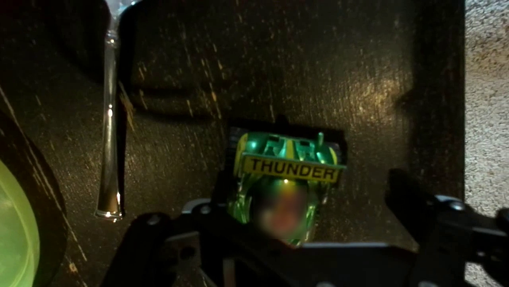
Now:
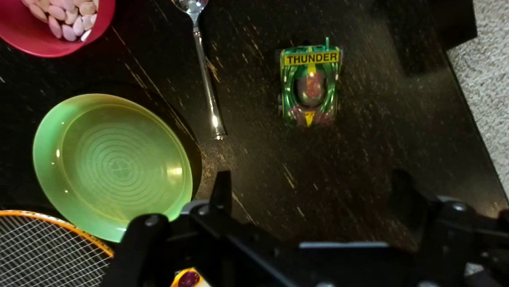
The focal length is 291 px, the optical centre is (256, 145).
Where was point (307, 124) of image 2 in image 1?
hidden
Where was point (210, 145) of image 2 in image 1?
[90, 223]
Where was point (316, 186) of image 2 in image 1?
out of view
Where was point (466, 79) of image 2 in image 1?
hidden
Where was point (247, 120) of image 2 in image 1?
[166, 202]
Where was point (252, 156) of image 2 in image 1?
hidden
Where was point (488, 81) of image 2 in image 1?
hidden
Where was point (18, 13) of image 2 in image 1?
out of view
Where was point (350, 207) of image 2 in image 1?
out of view
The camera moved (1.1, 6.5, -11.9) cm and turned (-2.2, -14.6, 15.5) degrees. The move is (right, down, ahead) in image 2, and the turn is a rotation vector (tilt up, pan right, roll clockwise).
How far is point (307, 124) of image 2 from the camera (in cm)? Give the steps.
Match in image 1: hidden, so can't triangulate
Estimated depth ≈ 28.6 cm
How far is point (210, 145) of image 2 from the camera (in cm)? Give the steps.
Match in image 1: (90, 223)
Lens distortion: small
Corrected for the turn = (90, 223) rotated by (2.2, 14.6, -15.5) degrees = (200, 232)
Parallax in y = 232 − 145 = 87 px
Pixels from centre = 232 − 145 = 87 px
Depth = (focal length × move down − pixels from centre × move ahead) ÷ parallax = (291 × 6.5 − 87 × (-11.9)) ÷ 87 = (1891.5 − (-1035.3)) ÷ 87 = 2926.8 ÷ 87 = 33.6 cm
